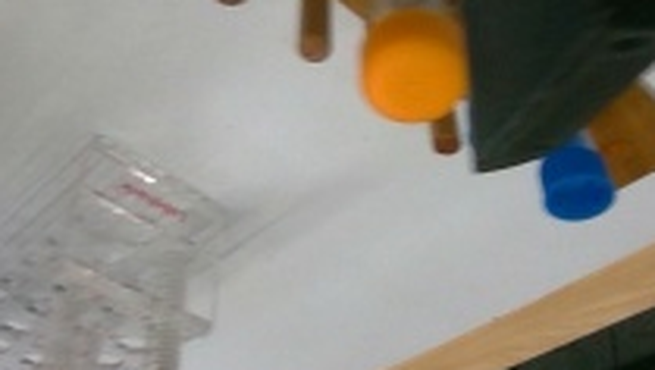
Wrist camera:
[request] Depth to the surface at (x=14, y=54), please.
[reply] 27.6 centimetres.
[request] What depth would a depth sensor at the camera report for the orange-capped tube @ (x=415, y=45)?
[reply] 12.8 centimetres.
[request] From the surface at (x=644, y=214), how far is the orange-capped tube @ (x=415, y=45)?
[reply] 28.8 centimetres.
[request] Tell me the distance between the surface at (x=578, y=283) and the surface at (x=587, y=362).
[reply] 151.2 centimetres.
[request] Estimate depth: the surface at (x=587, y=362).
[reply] 182.8 centimetres.
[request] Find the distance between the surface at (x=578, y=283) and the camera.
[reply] 45.6 centimetres.
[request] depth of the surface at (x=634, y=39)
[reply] 6.5 centimetres.
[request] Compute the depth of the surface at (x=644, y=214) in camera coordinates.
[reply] 37.1 centimetres.
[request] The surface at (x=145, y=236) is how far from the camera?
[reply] 30.8 centimetres.
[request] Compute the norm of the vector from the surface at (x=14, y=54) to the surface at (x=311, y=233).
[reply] 17.7 centimetres.
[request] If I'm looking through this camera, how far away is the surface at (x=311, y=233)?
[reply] 37.4 centimetres.
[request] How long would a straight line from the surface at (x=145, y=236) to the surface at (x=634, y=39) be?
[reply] 27.0 centimetres.
